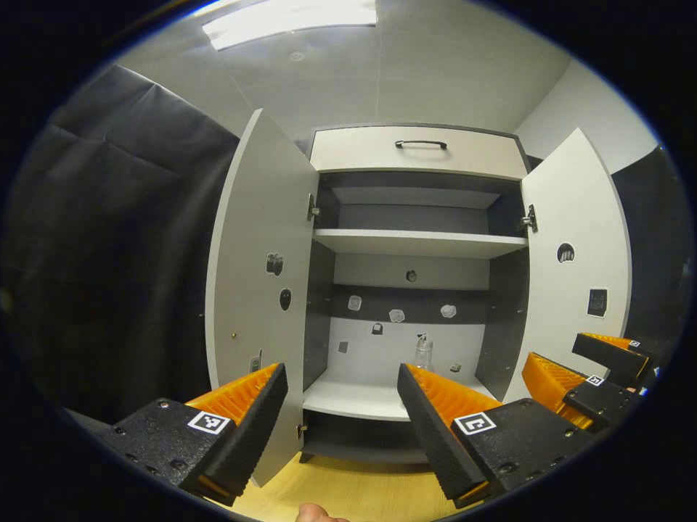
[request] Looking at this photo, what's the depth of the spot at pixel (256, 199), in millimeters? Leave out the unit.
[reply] 280
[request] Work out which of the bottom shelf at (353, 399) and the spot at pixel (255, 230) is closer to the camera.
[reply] spot at pixel (255, 230)
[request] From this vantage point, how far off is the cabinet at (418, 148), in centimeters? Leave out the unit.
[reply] 44.6
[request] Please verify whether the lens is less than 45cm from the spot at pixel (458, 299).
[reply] no
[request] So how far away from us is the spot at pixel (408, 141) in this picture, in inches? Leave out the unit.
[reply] 17.3
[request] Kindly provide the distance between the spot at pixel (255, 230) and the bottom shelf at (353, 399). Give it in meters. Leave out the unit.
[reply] 0.487
